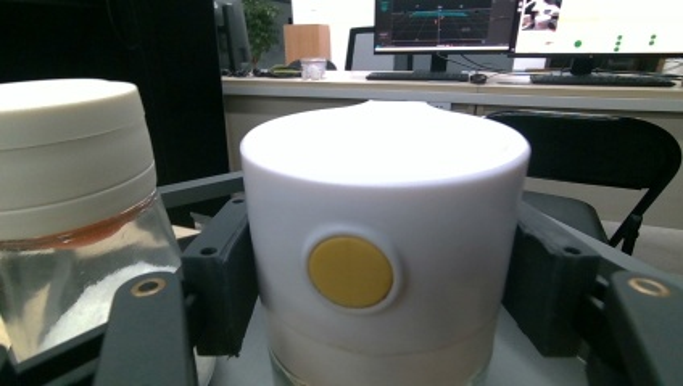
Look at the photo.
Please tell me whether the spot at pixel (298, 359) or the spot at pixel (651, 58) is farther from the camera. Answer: The spot at pixel (651, 58), it's more distant.
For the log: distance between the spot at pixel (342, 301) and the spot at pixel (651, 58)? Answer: It comes to 173.6 cm.
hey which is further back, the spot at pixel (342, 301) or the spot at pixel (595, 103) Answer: The spot at pixel (595, 103) is more distant.
